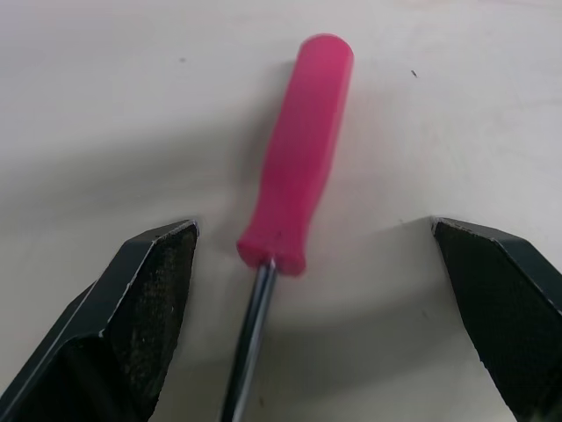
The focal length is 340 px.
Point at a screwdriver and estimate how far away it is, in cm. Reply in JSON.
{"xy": [297, 164], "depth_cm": 9.5}
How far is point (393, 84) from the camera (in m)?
0.126
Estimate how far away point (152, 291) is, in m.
0.068
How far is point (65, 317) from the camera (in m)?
0.057
